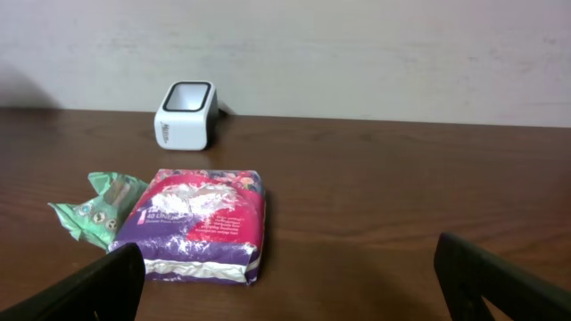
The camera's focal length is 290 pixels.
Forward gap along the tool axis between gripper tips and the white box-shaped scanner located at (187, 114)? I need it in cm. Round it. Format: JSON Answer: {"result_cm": 38}
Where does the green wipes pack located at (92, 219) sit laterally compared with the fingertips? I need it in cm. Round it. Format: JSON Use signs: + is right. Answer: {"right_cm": -19}
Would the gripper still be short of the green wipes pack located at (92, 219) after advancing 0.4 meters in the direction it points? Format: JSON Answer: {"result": false}
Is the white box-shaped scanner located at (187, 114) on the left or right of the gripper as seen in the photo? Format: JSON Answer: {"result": "left"}
